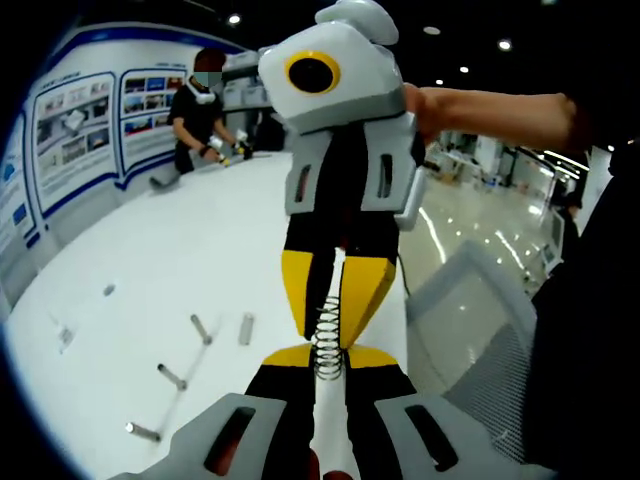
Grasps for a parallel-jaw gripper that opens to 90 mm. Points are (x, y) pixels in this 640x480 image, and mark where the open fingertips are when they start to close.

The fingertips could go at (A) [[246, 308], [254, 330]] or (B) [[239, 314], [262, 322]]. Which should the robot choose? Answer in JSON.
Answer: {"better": "B", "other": "slips"}

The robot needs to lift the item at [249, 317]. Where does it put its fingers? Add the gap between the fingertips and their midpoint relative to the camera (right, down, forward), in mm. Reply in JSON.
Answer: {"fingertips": [[237, 315], [264, 323]], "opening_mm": 46, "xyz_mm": [-112, 114, 298]}

